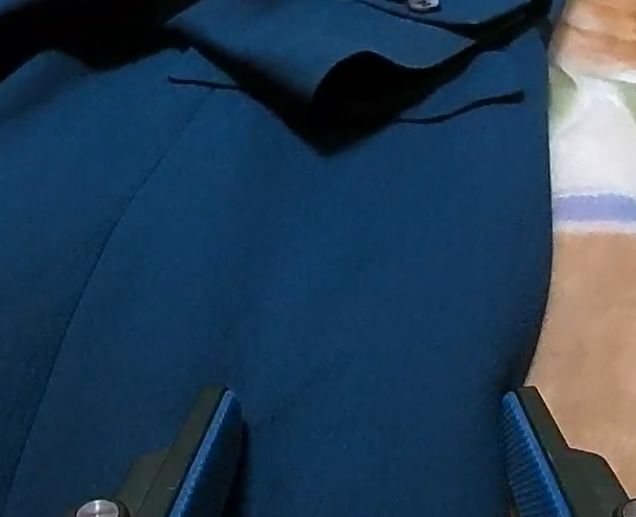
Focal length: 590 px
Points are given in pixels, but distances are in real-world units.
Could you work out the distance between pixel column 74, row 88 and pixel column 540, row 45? 18.2 centimetres.
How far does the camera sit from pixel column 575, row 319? 13.0 centimetres.
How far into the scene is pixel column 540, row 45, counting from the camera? 21.6 centimetres.
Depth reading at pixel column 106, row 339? 13.3 centimetres.
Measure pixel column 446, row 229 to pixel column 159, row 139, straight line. 9.5 centimetres.
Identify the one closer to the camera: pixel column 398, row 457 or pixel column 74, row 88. Pixel column 398, row 457.
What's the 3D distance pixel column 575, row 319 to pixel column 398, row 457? 5.5 centimetres.
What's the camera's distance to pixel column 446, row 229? 15.0 centimetres.
